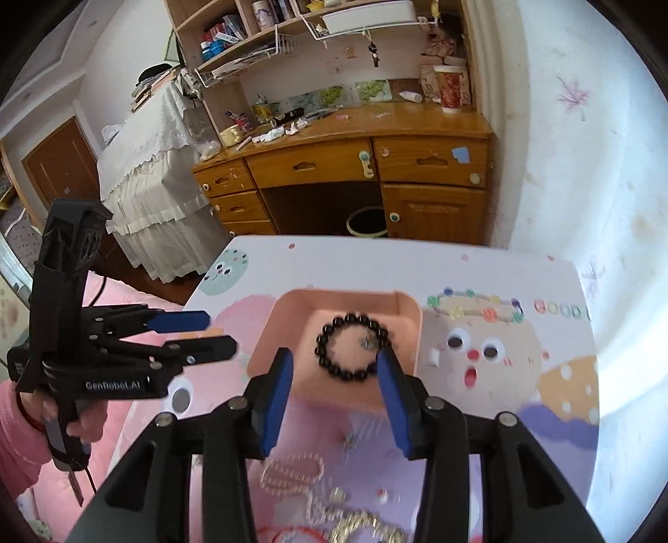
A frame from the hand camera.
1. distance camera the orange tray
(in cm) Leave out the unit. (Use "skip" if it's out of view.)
29.6
